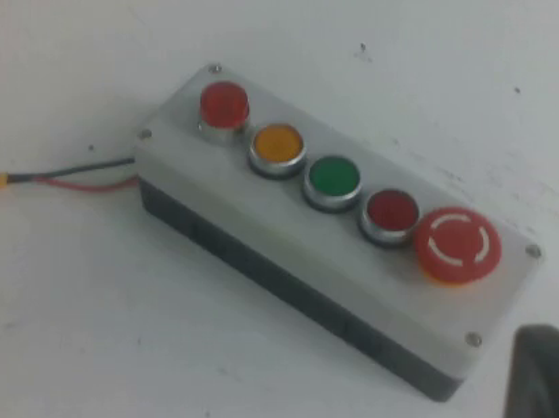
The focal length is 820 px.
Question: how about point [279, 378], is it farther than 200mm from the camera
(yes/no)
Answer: yes

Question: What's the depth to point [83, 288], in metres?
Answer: approximately 0.439m

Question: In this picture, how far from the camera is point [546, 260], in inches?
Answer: approximately 18.3in

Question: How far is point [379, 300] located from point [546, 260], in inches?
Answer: approximately 5.5in

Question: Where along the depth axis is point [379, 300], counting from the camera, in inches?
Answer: approximately 14.7in

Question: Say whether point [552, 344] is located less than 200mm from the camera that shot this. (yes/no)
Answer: yes

